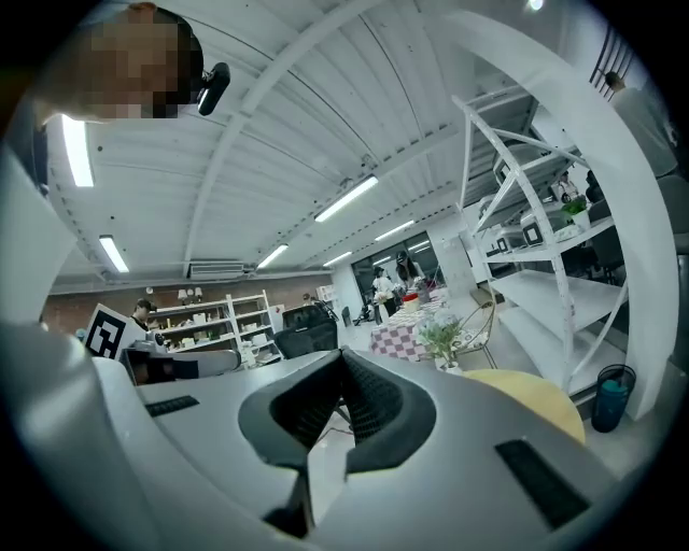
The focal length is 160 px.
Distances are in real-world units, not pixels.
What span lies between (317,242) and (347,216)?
53.29 inches

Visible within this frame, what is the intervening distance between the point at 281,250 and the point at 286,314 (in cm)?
249.4

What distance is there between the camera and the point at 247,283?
455.8 cm

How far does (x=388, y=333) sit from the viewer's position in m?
1.431

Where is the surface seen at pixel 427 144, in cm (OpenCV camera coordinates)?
(120.8, -183.2, 184.4)

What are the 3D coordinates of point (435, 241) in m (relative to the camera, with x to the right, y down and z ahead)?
(2.914, -0.957, 4.759)

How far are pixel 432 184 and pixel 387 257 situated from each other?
264.9cm

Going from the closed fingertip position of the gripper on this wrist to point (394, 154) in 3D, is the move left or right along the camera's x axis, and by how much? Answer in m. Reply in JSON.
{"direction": "right", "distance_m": 0.781}

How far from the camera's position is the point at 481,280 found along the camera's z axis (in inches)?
158.09

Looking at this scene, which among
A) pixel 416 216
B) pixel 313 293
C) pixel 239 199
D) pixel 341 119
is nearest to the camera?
pixel 341 119

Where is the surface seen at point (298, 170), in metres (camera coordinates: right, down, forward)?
(-0.622, -1.384, 1.980)

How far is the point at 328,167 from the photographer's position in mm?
1762

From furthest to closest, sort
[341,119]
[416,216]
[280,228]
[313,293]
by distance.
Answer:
[313,293] → [416,216] → [280,228] → [341,119]

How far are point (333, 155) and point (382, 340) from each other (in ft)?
7.587

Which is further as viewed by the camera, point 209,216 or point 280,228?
point 280,228

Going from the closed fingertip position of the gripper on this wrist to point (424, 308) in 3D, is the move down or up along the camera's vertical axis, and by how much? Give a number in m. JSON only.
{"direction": "down", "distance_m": 0.354}

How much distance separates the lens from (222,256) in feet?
11.348

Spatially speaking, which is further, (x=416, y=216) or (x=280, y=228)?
(x=416, y=216)

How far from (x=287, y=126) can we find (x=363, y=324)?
17.236ft

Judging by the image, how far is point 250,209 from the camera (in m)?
2.369

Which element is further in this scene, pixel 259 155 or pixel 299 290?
pixel 299 290

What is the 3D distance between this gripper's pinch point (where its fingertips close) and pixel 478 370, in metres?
0.720

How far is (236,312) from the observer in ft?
12.992

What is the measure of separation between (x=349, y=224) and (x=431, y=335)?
3.945 m

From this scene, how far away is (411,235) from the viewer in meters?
4.963

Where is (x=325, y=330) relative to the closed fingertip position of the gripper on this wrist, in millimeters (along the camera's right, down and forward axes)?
(-141, 422, 1145)

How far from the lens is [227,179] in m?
1.653
